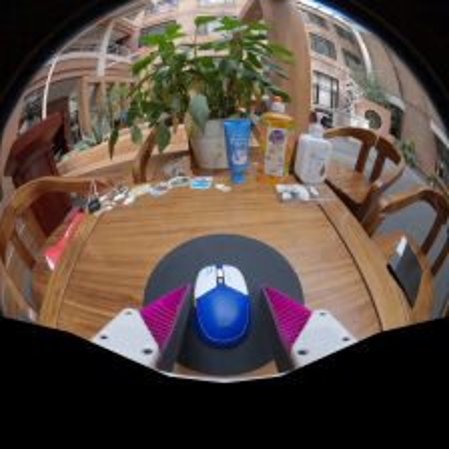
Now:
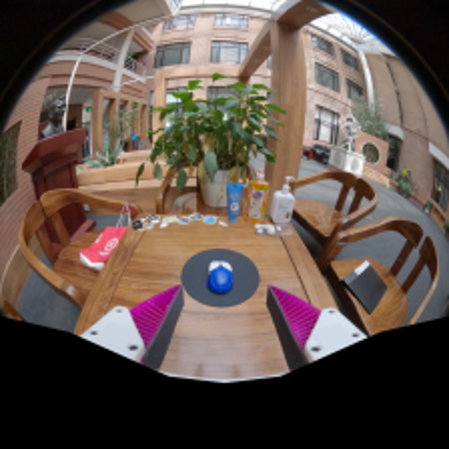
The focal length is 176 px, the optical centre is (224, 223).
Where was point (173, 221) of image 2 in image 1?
[144, 192]
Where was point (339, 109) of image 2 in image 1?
[338, 75]
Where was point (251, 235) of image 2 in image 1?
[272, 204]
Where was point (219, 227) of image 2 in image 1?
[217, 193]
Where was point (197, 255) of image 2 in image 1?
[177, 252]
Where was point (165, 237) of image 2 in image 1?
[127, 220]
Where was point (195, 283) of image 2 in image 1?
hidden
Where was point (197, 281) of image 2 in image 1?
hidden
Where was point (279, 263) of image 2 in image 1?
[330, 255]
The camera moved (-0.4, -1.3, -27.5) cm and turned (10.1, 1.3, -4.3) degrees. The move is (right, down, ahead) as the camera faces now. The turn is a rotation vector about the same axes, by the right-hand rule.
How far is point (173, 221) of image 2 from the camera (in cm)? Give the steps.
Match in image 1: (144, 192)
Lens distortion: too large to triangulate
Depth by eye ≈ 69.6 cm
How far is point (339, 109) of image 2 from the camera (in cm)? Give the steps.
Match in image 1: (338, 75)
Lens distortion: too large to triangulate
Depth by eye ≈ 545.0 cm
